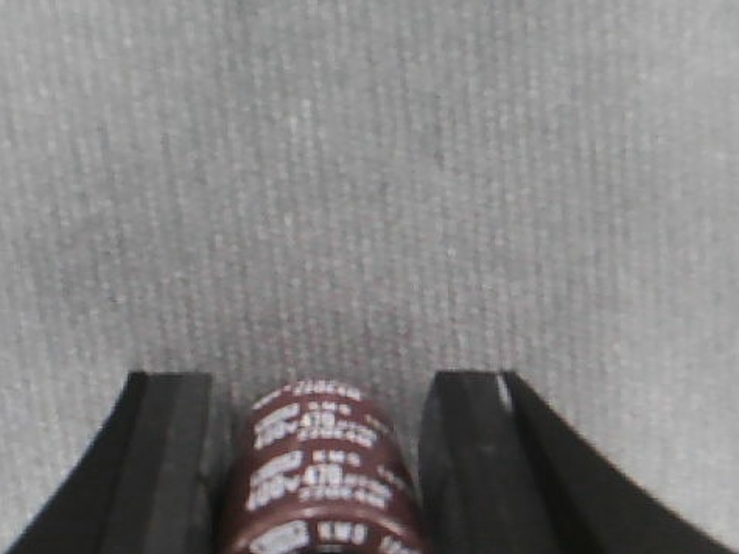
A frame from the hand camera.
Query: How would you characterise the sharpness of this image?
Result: The image is rather soft and blurry, with fine details difficult to make out.
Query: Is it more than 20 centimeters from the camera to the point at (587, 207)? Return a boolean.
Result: false
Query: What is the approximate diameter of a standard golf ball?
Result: A standard golf ball is approximately 43 millimetres in diameter.
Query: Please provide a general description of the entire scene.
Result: A dark maroon cylindrical component with pale printed markings appears at the bottom of the view, between two black gripper fingers. Behind it, a plain grey textured surface fills the rest of the scene.
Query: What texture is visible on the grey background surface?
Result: The grey surface has a fine, ribbed texture resembling woven fabric.
